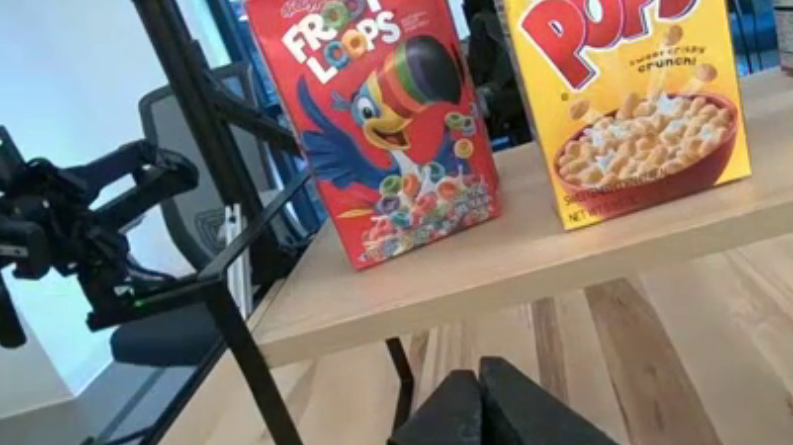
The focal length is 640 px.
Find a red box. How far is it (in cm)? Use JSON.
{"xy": [378, 99], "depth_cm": 26.5}
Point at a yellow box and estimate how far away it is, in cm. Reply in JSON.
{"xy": [637, 62], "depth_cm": 22.4}
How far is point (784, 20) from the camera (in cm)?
32.7
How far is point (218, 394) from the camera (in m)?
0.578
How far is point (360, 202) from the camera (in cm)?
27.7
